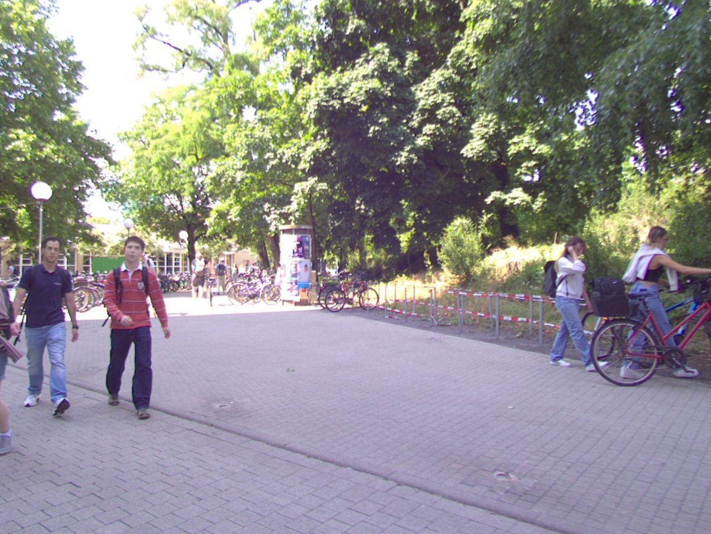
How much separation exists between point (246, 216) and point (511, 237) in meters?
9.70

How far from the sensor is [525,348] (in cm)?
875

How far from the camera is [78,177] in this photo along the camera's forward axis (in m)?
22.9

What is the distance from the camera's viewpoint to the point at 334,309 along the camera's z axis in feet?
53.3

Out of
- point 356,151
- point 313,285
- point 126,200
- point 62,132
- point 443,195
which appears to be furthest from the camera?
point 126,200

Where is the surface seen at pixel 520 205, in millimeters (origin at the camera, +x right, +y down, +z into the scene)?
(4926, -1791, 16696)

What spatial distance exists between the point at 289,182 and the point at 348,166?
19.5 ft

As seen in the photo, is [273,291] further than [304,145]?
No

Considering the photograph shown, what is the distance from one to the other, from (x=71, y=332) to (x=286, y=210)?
14840 mm

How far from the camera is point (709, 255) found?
9881mm

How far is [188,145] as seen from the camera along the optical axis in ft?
95.1

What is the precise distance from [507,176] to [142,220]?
37.6m

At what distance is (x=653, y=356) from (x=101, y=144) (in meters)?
24.8

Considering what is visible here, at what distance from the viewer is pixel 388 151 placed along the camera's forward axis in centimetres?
1685

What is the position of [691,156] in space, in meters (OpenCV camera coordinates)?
(4.68, -1.50, 7.95)

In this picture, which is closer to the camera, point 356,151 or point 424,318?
point 424,318

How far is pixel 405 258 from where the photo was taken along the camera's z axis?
2321cm

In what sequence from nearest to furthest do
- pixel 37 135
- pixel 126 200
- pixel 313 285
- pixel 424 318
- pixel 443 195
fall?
pixel 424 318 → pixel 313 285 → pixel 443 195 → pixel 37 135 → pixel 126 200

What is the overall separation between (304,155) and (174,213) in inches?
1162

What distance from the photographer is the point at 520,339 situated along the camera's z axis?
9.74 m

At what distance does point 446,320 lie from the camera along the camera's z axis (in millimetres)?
12666

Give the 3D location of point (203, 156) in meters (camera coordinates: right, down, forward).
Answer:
(-8.45, -5.96, 29.70)
